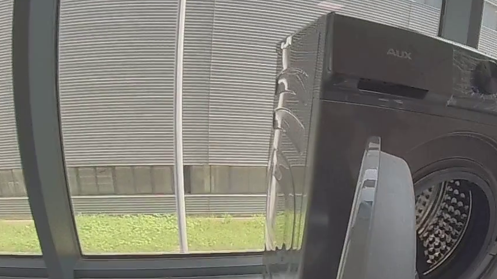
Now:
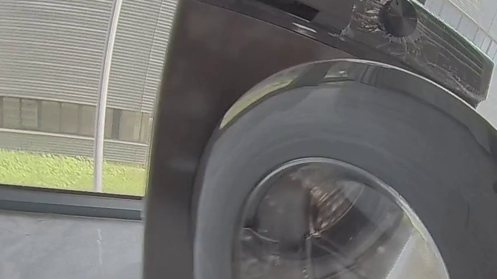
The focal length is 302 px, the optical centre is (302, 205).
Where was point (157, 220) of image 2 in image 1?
out of view
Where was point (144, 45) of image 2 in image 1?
[236, 117]
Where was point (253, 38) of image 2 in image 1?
[380, 124]
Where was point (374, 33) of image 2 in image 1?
[471, 97]
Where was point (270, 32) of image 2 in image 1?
[393, 116]
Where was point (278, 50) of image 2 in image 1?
[400, 130]
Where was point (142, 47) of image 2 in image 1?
[234, 119]
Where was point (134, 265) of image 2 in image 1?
out of view
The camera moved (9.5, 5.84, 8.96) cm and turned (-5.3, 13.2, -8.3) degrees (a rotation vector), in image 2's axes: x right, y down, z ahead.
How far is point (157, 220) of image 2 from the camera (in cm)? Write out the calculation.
Same point in image 1: out of view, so can't triangulate
Depth by eye ≈ 42.4 cm
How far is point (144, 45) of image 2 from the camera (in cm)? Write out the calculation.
Same point in image 1: (236, 117)
Lens distortion: too large to triangulate
Depth by eye ≈ 79.1 cm
